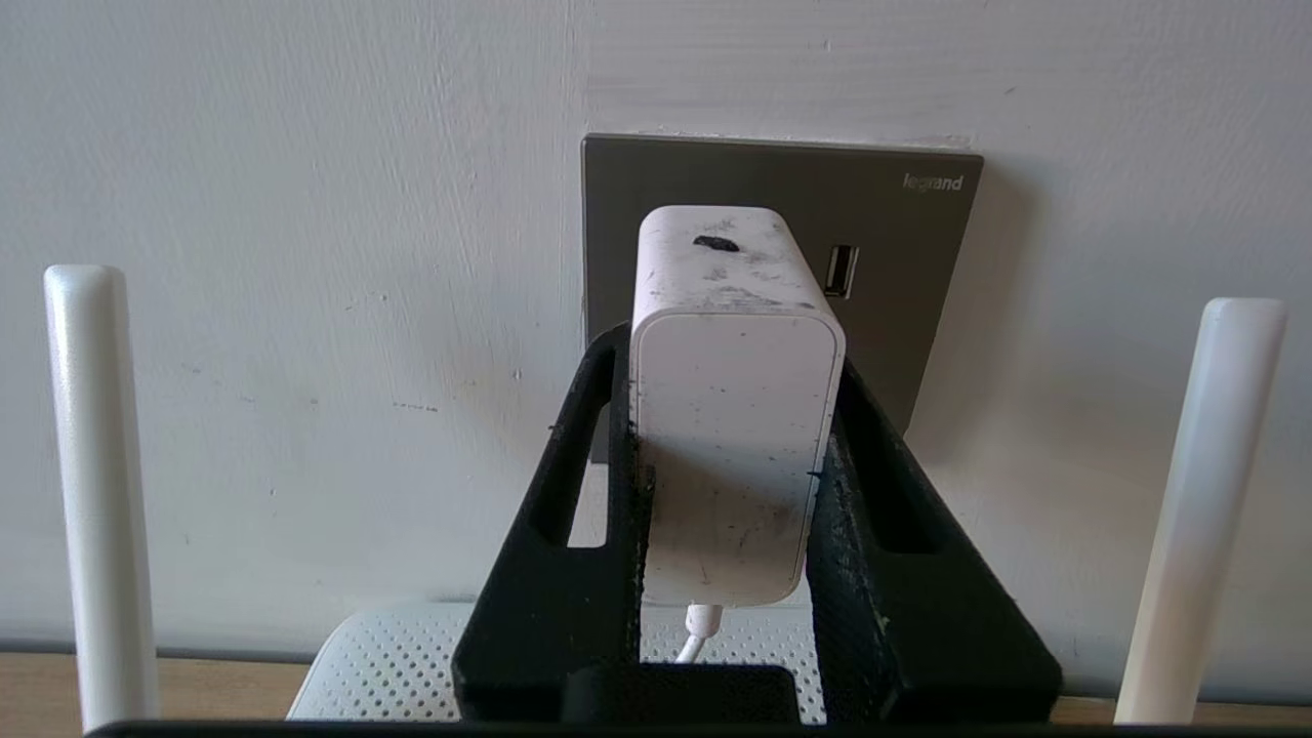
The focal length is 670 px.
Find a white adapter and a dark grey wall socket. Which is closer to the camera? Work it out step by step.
White adapter: pixel (735, 346), depth ~ 9.4 cm
Dark grey wall socket: pixel (872, 203), depth ~ 16.4 cm
Depths: 9.4 < 16.4
Answer: white adapter
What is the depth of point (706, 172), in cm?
16.1
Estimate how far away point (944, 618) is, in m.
0.072
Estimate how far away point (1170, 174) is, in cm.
16.7
